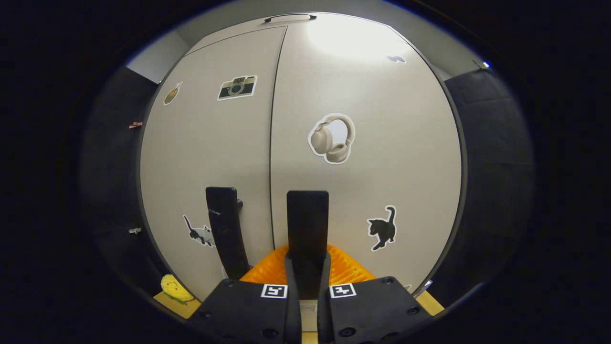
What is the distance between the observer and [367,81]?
0.448 ft

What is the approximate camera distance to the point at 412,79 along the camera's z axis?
13.4 cm

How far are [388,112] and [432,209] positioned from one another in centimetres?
14.1

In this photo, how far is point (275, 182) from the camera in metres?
0.141

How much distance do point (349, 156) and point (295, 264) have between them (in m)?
0.116

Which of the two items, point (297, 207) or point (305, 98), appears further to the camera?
point (305, 98)

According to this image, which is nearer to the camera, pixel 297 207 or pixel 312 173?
pixel 297 207

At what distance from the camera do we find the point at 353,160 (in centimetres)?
13.8

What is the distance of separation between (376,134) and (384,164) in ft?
0.115

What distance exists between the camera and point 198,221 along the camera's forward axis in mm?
147

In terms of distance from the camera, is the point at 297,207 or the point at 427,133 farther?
the point at 427,133

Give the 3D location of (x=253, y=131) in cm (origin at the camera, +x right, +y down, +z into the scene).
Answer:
(-5.4, -5.1, 14.2)

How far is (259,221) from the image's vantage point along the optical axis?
14.3 centimetres

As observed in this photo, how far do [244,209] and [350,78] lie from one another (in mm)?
200

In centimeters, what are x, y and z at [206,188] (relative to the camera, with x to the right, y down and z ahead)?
(-8.1, 1.2, 10.5)

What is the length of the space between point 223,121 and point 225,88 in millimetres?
57

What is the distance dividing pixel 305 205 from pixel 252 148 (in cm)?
8.5

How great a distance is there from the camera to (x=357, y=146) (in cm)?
13.8

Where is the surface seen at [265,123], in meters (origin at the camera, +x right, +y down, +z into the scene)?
(-0.041, -0.060, 0.142)

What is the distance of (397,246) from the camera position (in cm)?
14.0

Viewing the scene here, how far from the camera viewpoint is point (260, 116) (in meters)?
0.142
